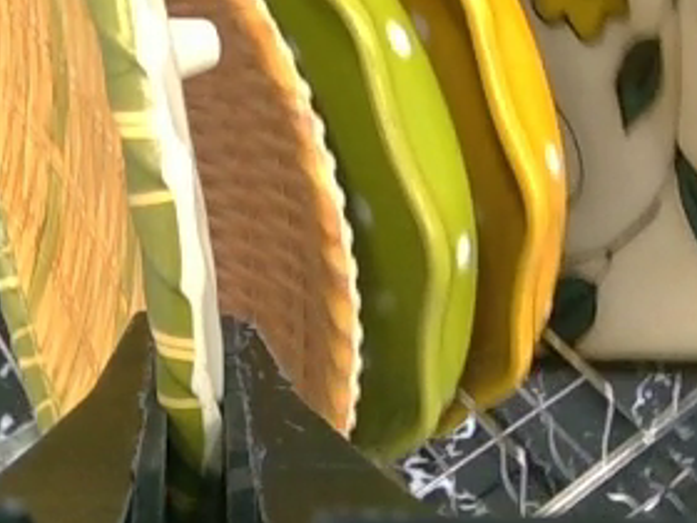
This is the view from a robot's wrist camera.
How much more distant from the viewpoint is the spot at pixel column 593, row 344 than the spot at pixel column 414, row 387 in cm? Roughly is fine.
5 centimeters
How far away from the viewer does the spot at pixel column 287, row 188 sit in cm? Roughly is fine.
21 centimeters
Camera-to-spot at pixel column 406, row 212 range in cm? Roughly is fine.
20 centimeters
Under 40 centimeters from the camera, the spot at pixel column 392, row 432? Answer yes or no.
Yes
